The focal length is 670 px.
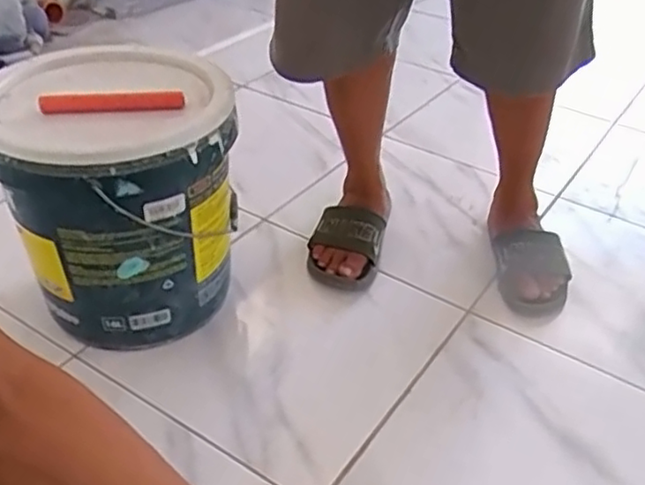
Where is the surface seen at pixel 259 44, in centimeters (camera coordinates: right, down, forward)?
(-18.4, -58.3, 197.6)

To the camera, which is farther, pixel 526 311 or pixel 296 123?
pixel 296 123

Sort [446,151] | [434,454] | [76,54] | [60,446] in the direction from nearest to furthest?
[60,446], [434,454], [76,54], [446,151]

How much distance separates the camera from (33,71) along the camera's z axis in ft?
3.01

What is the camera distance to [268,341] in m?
1.01

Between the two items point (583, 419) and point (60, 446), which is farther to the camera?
point (583, 419)

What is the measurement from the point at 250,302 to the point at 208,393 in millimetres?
207

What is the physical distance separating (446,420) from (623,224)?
1.990ft

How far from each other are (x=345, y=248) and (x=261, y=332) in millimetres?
189

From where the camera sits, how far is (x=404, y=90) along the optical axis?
1571mm

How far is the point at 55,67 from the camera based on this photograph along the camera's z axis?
3.035ft

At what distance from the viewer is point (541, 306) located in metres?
1.01

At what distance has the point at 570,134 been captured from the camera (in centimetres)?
146.6

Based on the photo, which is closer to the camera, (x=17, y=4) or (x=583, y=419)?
(x=583, y=419)

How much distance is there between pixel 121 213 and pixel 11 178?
122 millimetres

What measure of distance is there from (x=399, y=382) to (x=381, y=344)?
2.93 inches

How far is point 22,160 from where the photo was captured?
74.3 centimetres

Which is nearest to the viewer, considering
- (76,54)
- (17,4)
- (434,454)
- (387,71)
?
(434,454)

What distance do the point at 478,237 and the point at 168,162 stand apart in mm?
603

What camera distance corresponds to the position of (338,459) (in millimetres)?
808

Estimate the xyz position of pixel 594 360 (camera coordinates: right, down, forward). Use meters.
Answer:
(0.394, 0.172, 0.946)

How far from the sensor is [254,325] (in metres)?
1.04

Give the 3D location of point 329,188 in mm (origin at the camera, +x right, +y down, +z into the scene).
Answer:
(13, -97, 1208)
